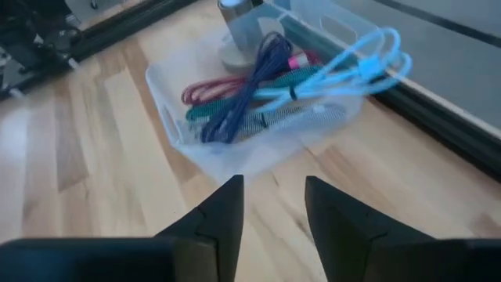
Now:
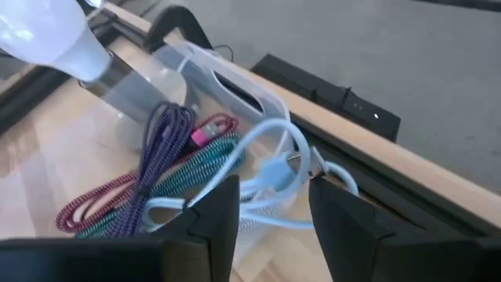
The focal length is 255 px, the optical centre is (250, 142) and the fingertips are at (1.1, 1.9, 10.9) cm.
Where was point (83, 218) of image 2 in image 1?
[198, 99]
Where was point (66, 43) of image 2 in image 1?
out of view
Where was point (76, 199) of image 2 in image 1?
[195, 83]
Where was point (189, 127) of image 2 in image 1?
[287, 54]
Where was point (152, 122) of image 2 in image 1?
[265, 43]
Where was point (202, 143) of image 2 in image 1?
[293, 67]
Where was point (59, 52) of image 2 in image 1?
out of view
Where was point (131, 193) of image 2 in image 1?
[236, 86]
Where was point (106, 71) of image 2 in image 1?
[240, 3]
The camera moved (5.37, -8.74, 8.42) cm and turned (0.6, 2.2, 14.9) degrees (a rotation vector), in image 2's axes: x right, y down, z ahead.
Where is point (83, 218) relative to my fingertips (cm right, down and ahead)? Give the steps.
Same point in image 1: (198, 99)
Lens distortion: small
With the camera's turn undone = (198, 99) rotated by (-0.6, -2.2, -14.9) degrees = (179, 118)
Disparity in y = 118 - 218 = -100 px
Pixels from centre = 118 - 142 = -24 px
Depth = (focal length × move down - pixels from centre × move ahead) / disparity = (255 × (-8.74) - (-24) × 8.42) / (-100) = (-2228.7 - (-202.08)) / (-100) = -2026.62 / (-100) = 20.3 cm
Right of the camera = (x - centre x) × depth / focal length = (83 - 250) × 20.3 / 255 = -13.3 cm
Down from the camera = (y - centre y) × depth / focal length = (218 - 142) × 20.3 / 255 = 6.1 cm
From the fingertips = (right, down, depth) - fingertips = (-13.3, 6.1, 20.3) - (1.1, 1.9, 10.9) = (-14.4, 4.2, 9.4) cm
Between the fingers? no
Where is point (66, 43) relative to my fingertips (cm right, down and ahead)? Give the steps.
Same point in image 1: out of view, so can't triangulate
Depth ≈ 17.2 cm
Right of the camera ≈ -12.5 cm
Down from the camera ≈ -6.8 cm
From the fingertips = (right, down, depth) - fingertips = (-12.5, -6.8, 17.2) - (1.1, 1.9, 10.9) = (-13.6, -8.7, 6.3) cm
Between the fingers? no
